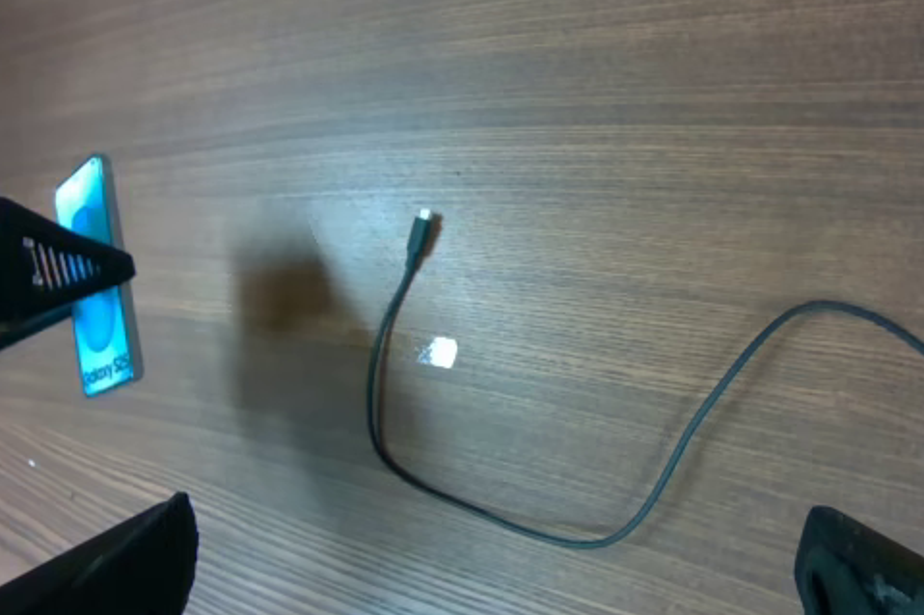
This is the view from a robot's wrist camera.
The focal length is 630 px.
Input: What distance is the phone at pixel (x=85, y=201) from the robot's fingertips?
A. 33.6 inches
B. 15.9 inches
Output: B
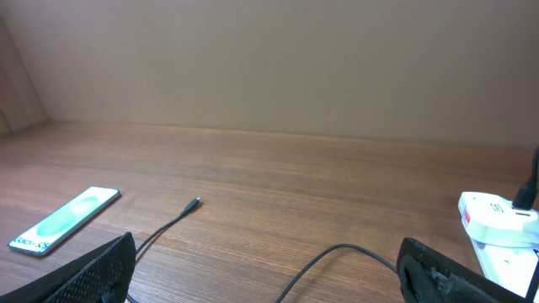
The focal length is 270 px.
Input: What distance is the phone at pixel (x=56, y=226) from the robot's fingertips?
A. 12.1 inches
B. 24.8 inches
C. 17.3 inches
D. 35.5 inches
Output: C
